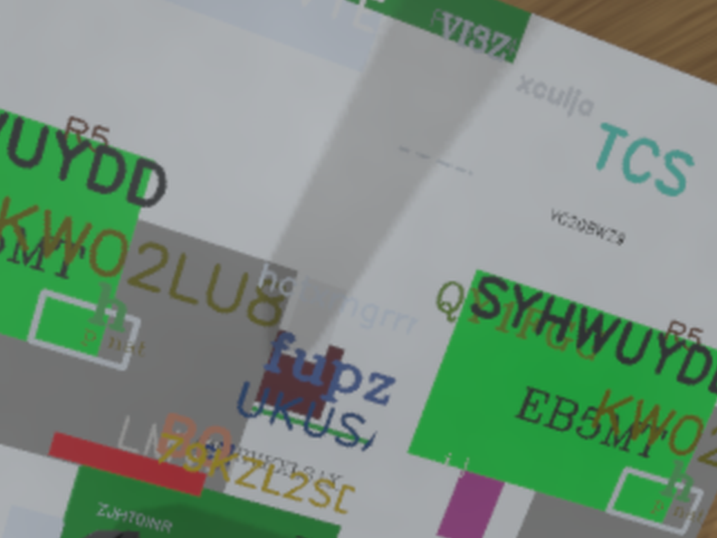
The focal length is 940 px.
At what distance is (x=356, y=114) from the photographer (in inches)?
5.89

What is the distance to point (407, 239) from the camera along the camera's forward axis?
6.08 inches

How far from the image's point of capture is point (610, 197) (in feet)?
0.51

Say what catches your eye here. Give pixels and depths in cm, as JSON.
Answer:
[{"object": "book", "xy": [318, 282], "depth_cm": 15.5}]

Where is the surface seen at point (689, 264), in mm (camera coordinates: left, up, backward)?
(-56, 1, -157)

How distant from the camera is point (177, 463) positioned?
0.16 metres

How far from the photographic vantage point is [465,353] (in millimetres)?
159

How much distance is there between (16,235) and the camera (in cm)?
15.2

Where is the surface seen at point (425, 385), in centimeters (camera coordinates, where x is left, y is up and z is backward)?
(-1.2, -2.0, -16.0)

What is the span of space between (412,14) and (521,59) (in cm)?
1.9

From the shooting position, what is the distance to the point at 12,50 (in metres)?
0.15

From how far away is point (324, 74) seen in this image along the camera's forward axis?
5.83 inches
